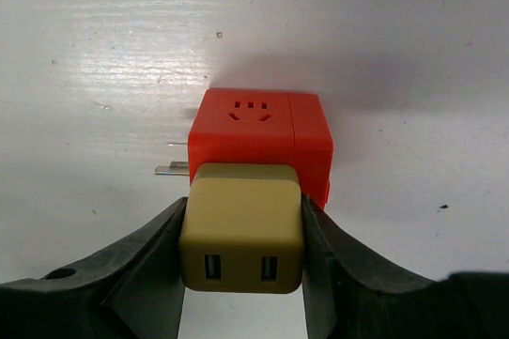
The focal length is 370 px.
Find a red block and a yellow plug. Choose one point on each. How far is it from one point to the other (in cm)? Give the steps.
Red block: pixel (242, 126), depth ≈ 14.4 cm
Yellow plug: pixel (242, 238), depth ≈ 11.2 cm
Difference across the image ≈ 3.7 cm
Depth difference = 14.4 - 11.2 = 3.2 cm
Straight-line distance = sqrt(difference across the image^2 + depth difference^2) = sqrt(3.7^2 + 3.2^2) = 4.9 cm
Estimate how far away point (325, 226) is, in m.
0.109
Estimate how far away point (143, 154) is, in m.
0.197
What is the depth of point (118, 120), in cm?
18.6
